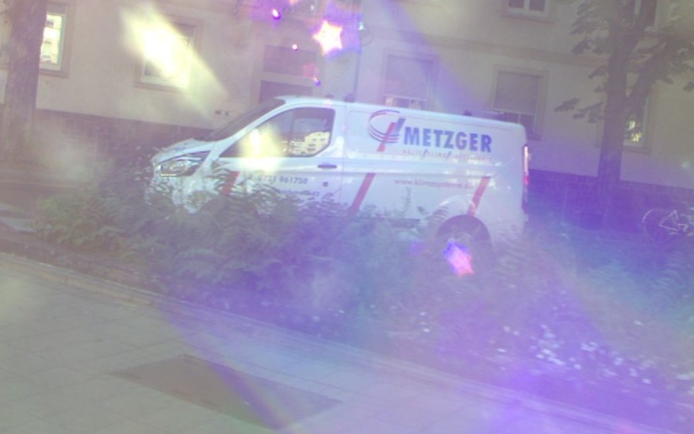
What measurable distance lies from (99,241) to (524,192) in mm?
5497

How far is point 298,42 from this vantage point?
824 inches

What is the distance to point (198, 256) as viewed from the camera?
681 cm

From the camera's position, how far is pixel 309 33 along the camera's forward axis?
2097 cm

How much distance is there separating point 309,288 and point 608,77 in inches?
693

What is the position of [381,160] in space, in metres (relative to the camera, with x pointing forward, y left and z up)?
(10.12, -0.42, 0.67)

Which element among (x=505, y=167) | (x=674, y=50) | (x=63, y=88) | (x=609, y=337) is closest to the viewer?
(x=609, y=337)

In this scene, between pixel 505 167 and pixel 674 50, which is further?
pixel 674 50

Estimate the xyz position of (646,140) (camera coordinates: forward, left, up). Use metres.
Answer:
(22.21, -8.06, 1.98)

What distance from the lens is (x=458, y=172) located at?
408 inches

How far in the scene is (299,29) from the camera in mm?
20866

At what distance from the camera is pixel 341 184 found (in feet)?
32.9

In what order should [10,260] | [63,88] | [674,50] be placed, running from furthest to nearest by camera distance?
1. [63,88]
2. [674,50]
3. [10,260]

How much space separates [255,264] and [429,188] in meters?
4.12

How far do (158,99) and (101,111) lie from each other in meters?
1.36

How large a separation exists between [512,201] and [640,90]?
359 inches

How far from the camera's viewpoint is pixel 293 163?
9873 mm

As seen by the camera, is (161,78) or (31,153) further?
(161,78)

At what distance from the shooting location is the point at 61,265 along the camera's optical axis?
7.28 m

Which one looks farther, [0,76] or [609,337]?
[0,76]

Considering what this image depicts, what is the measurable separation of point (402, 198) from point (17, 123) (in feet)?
29.7

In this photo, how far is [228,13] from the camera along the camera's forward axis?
66.9 feet

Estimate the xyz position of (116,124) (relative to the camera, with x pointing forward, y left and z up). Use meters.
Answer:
(19.85, 5.52, 2.14)
